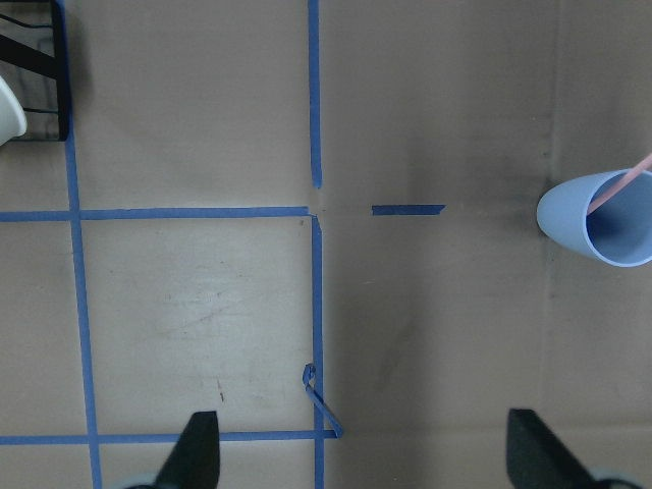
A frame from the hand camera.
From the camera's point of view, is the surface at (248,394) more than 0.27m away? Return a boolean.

True

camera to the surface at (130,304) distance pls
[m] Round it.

0.48m

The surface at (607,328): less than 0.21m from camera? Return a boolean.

False

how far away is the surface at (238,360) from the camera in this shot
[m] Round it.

0.49m

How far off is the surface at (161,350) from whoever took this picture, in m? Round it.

0.49m

